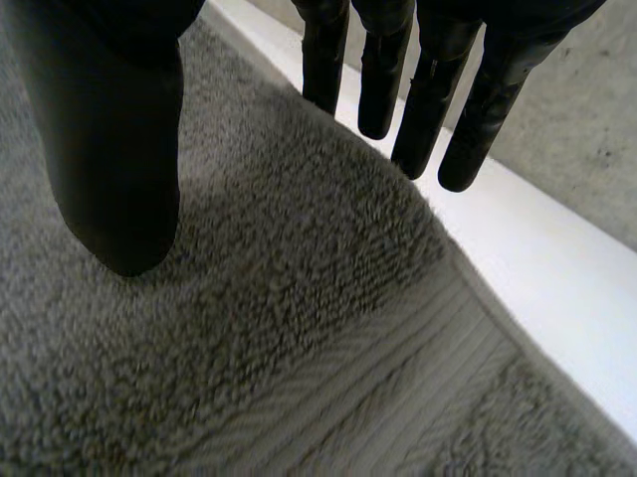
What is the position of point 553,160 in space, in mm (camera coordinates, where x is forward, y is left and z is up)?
(509, -313, 98)

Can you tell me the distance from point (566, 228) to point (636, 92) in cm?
17.1

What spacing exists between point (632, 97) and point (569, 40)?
0.100 meters

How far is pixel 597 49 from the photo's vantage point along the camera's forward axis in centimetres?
45.6

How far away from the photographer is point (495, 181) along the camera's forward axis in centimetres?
47.6

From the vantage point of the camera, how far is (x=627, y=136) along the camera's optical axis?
17.94 inches

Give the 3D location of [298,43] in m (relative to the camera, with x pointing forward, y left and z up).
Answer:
(0.672, 0.029, 0.331)

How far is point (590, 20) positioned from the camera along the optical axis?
0.455 m

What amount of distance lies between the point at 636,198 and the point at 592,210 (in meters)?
0.045

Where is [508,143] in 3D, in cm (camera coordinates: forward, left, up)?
(54.0, -26.7, 12.7)

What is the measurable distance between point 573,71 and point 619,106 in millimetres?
68

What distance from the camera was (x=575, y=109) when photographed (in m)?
0.482

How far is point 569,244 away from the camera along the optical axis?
1.367ft

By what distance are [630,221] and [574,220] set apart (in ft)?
0.204

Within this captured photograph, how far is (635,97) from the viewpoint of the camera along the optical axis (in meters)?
0.445

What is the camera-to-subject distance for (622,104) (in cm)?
45.3

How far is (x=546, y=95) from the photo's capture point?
0.499 meters

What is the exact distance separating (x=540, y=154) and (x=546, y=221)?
0.401ft
